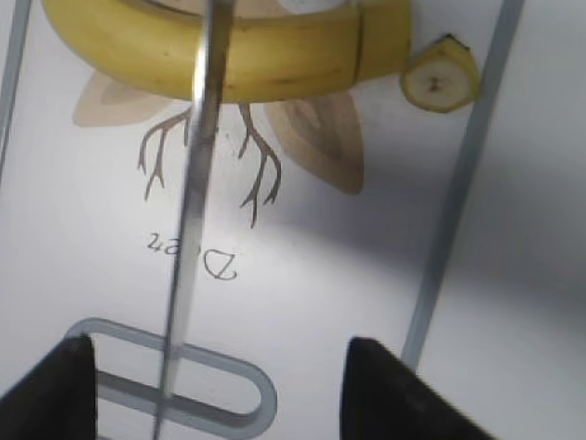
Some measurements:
In the pointing direction, the distance still to close between the jaws and the knife at (211, 54) is 15.2 cm.
